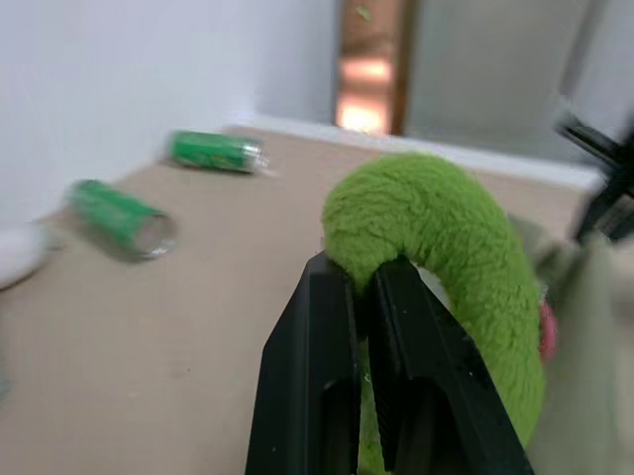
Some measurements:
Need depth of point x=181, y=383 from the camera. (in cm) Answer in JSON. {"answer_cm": 30.1}
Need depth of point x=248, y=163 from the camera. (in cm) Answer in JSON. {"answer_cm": 56.6}
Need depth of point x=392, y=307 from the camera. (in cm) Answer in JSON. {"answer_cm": 6.9}
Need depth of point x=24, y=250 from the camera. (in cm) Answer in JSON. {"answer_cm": 38.5}
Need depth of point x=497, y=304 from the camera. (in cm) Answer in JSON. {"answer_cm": 8.5}
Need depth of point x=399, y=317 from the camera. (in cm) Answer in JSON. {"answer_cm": 6.7}
